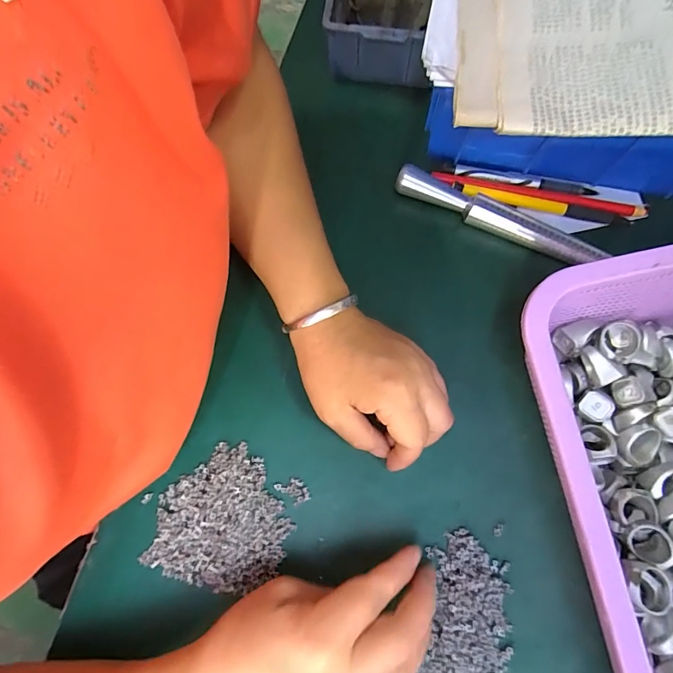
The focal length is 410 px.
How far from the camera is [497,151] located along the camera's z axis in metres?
0.323

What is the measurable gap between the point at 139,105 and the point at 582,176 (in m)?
0.312

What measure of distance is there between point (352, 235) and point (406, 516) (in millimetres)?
232

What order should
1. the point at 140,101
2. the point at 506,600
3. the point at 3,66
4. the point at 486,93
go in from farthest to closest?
1. the point at 506,600
2. the point at 486,93
3. the point at 140,101
4. the point at 3,66

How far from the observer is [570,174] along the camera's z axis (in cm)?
31.3

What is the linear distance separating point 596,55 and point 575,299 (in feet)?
0.467

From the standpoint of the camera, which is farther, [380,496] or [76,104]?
[380,496]

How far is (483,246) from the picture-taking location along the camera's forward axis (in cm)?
32.5

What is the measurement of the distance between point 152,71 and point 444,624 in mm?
328

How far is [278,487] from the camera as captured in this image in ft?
0.933

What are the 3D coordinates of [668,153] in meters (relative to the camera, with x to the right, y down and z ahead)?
(0.223, -0.123, 0.272)

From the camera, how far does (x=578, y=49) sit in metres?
0.237

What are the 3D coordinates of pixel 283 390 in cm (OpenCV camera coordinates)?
(-3.9, 4.0, 29.9)

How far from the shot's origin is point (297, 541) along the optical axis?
0.915 feet

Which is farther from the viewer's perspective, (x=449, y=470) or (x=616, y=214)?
(x=616, y=214)

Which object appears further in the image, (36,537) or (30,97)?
(36,537)

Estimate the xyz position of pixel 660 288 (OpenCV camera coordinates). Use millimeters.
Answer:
(200, -30, 250)

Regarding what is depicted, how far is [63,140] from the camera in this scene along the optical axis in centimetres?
12.5

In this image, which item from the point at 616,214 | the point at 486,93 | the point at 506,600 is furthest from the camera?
the point at 616,214

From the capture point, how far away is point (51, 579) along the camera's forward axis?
0.372m

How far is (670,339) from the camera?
0.900 feet

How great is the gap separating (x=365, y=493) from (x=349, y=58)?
0.336 metres

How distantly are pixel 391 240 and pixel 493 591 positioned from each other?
27.0 cm
